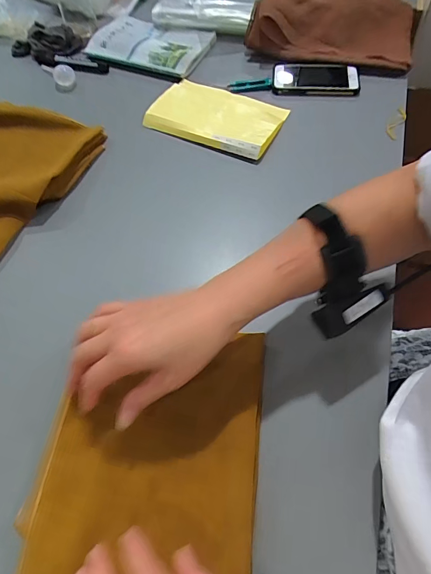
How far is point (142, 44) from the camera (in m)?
0.645
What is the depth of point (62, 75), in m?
0.614
